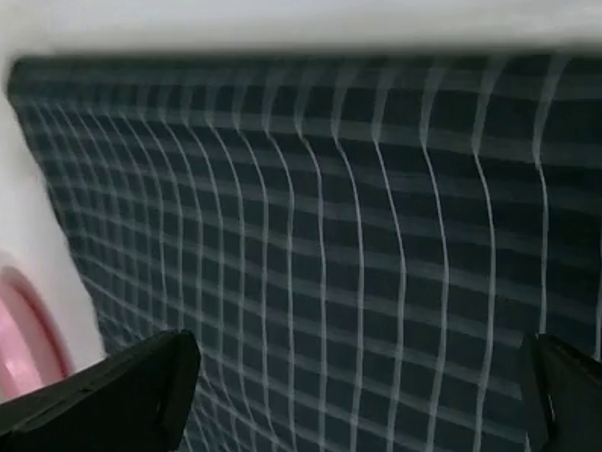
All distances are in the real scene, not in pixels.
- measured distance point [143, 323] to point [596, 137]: 310 millimeters
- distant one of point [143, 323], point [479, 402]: Point [143, 323]
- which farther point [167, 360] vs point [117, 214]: Point [117, 214]
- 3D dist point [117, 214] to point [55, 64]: 107 millimeters
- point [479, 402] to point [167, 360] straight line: 119 millimeters
